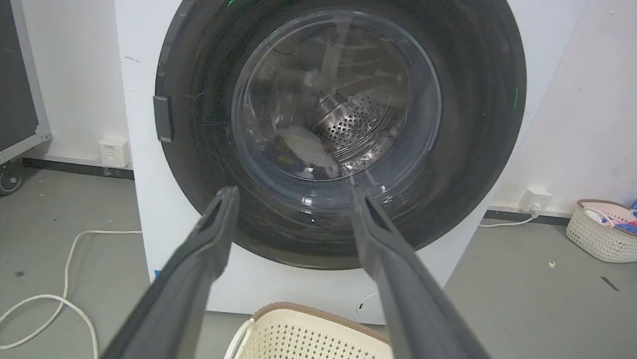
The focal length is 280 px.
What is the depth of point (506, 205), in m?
1.15
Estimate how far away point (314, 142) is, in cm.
47.7
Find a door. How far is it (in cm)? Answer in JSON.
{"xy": [482, 91], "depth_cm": 36.0}
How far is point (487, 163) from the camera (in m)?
0.39
